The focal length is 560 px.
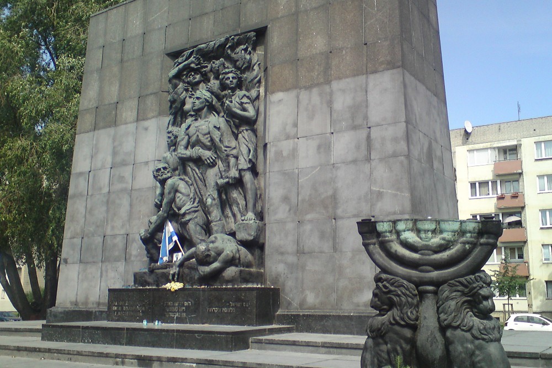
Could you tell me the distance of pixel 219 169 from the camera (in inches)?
532

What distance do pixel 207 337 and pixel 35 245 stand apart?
16.1 metres

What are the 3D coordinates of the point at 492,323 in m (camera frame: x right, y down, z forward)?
(2.04, 1.32, 5.27)

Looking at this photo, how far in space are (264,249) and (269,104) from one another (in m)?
3.47

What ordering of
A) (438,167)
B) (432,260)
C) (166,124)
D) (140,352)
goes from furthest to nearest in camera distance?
1. (166,124)
2. (438,167)
3. (140,352)
4. (432,260)

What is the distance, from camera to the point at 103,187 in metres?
16.1

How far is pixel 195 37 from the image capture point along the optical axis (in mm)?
15430

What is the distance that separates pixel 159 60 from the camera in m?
16.0

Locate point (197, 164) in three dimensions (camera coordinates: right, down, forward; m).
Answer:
(-1.95, -0.49, 13.89)

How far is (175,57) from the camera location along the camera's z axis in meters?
15.9

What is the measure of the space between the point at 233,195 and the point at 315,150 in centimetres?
227

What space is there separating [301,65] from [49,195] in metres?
13.8

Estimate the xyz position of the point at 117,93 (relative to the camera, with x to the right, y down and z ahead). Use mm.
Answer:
(-4730, -2708, 16734)

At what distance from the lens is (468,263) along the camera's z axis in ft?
18.0

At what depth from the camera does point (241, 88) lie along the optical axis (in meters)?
14.0

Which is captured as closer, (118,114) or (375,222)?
(375,222)

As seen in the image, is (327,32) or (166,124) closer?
(327,32)

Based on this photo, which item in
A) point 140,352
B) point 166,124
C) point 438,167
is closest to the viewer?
point 140,352

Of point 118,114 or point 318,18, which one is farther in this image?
point 118,114

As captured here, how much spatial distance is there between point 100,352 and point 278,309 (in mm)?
3811

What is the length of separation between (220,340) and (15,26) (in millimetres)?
20826

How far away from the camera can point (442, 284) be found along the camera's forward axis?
5.51 meters

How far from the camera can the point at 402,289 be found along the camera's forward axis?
5.58 meters
